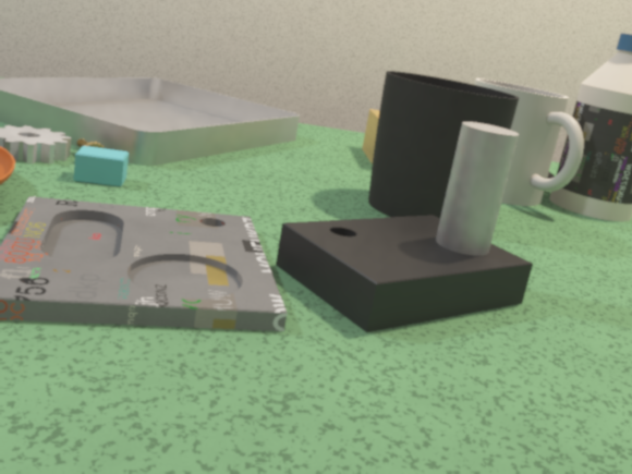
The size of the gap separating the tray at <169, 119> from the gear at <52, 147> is 2 cm.
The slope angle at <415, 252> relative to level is 0 deg.
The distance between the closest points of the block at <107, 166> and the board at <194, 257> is 6 cm.
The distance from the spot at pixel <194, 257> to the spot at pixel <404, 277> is 9 cm.
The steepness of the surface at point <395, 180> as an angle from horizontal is 86 deg.
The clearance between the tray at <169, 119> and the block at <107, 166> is 4 cm.
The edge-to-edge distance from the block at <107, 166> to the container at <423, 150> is 16 cm.
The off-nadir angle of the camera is 71 deg.
